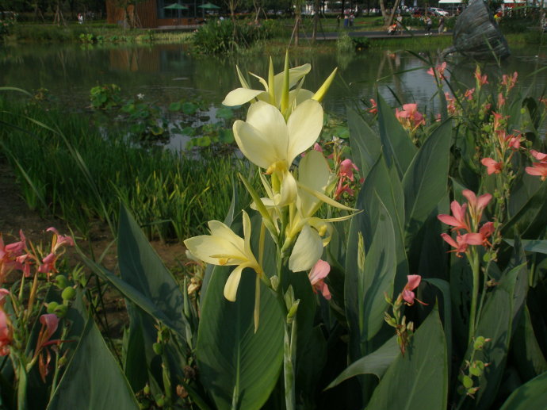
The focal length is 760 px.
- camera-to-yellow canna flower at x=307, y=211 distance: 1.06 meters
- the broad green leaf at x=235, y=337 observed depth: 1.31 meters
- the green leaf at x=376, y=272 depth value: 1.37 meters
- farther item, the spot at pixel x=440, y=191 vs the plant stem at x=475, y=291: The spot at pixel x=440, y=191
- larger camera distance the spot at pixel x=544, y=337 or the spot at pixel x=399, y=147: The spot at pixel x=399, y=147
